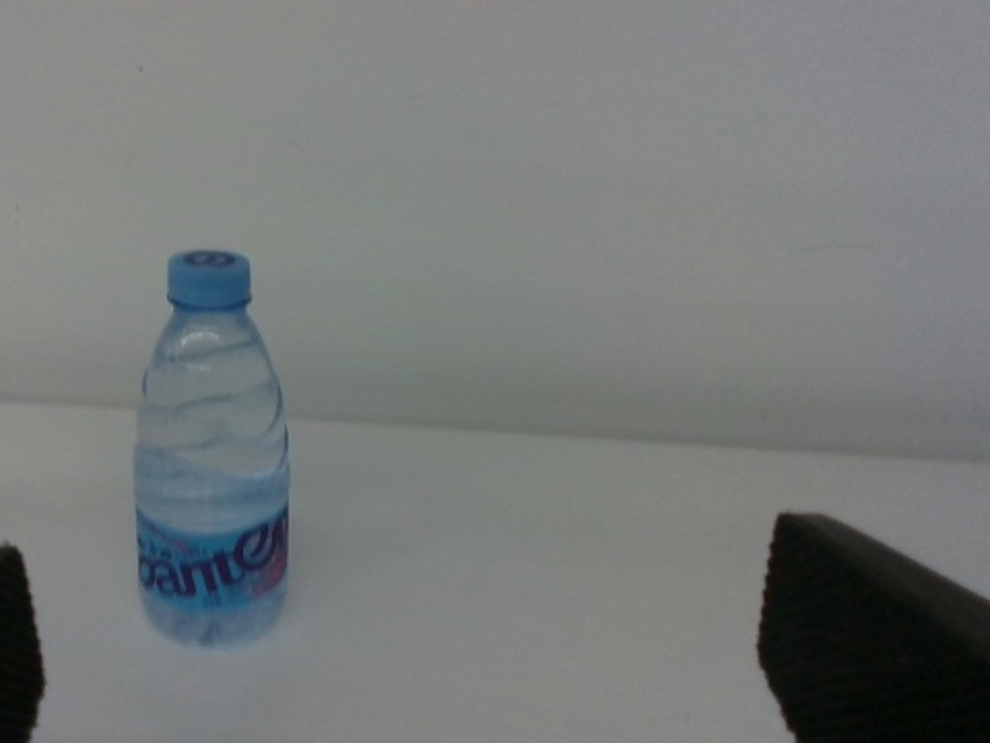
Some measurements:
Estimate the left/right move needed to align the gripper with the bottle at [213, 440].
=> Estimate: 67 mm to the left.
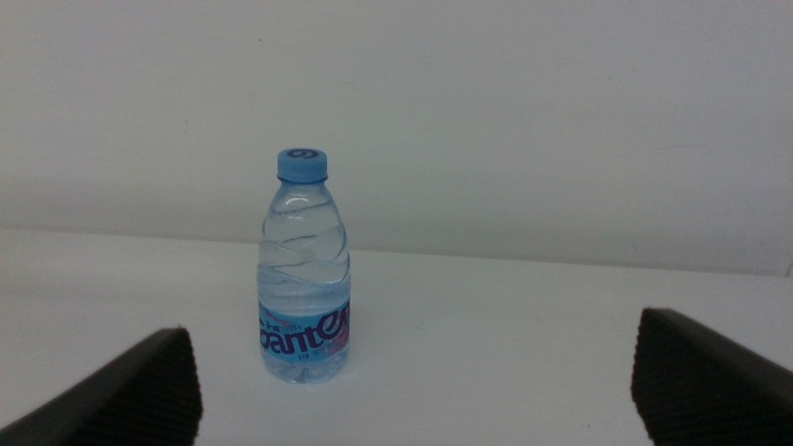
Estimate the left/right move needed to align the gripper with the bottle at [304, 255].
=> Estimate: 67 mm to the left.
